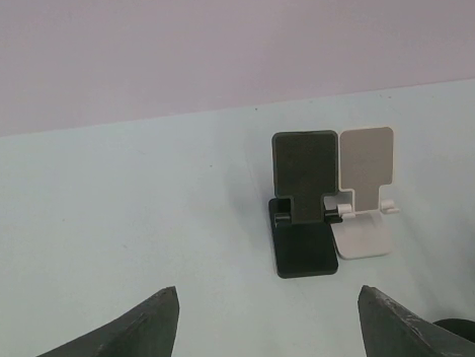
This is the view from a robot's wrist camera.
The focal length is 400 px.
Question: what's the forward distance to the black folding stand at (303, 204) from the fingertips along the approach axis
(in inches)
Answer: Approximately 8in.

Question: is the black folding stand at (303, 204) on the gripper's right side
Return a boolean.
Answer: True

